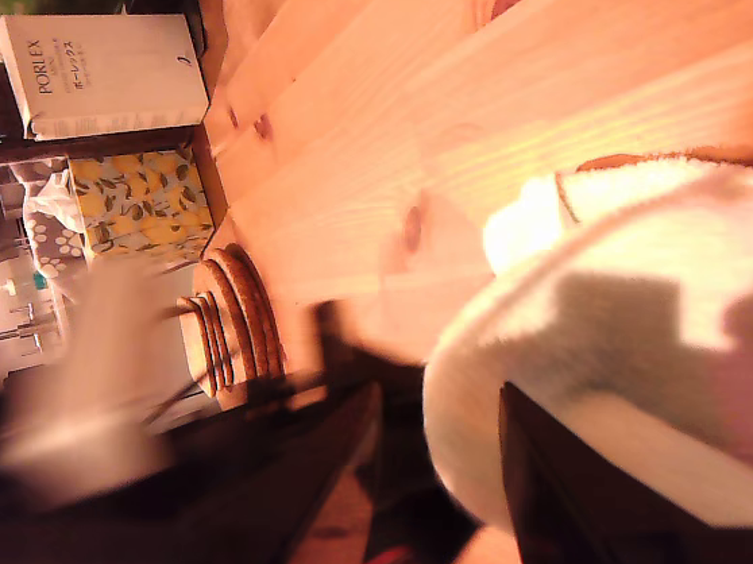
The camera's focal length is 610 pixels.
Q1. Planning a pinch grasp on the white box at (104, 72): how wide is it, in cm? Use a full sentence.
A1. To fit around the white box at (104, 72), the fingers should spread 10.8 cm.

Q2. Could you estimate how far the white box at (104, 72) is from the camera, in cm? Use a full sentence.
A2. The white box at (104, 72) is at a depth of 56.7 cm.

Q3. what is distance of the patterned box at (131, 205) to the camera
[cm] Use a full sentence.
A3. From where the picture was taken, the patterned box at (131, 205) is about 65.7 cm away.

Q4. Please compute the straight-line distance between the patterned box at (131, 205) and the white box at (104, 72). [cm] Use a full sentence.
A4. In the real scene, the patterned box at (131, 205) and the white box at (104, 72) are separated by 14.6 cm, point to point.

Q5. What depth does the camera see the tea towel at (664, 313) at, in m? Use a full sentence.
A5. The camera sees the tea towel at (664, 313) at a depth of 0.196 m.

